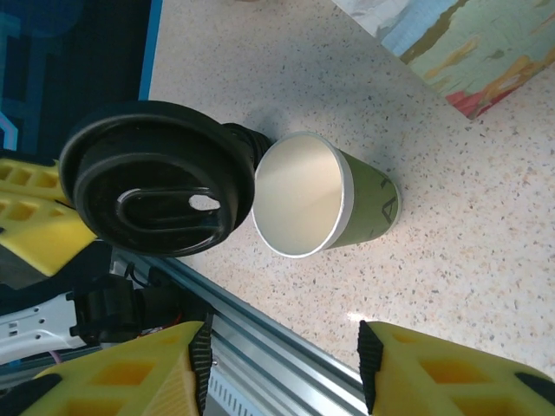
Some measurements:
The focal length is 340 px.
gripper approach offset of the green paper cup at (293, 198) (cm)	18
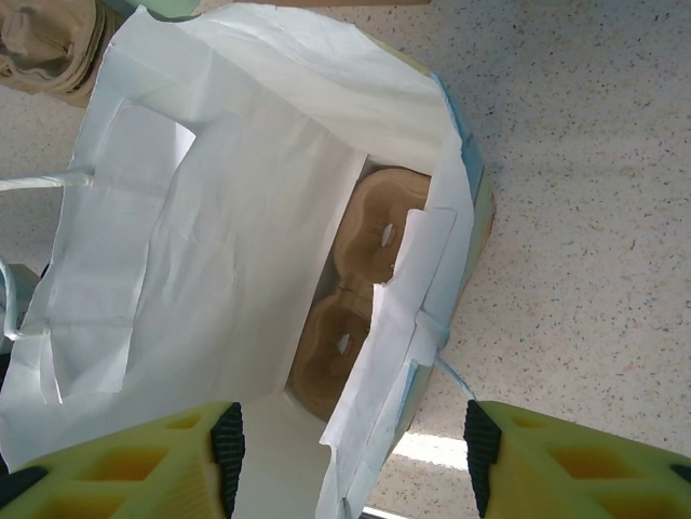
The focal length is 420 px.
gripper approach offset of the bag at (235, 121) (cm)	16
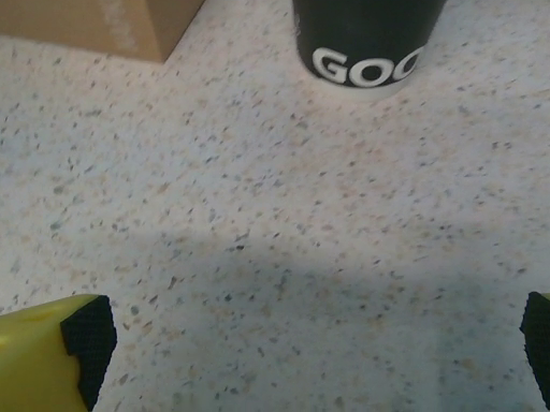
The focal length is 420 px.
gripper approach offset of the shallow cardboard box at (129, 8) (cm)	14
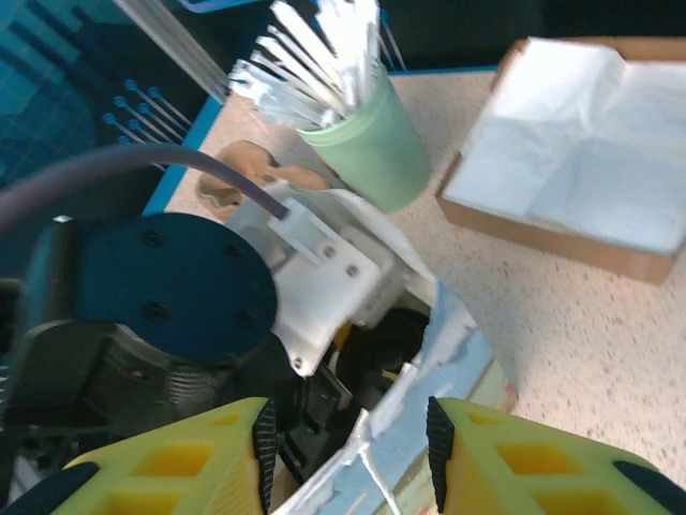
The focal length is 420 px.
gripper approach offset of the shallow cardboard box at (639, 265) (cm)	23
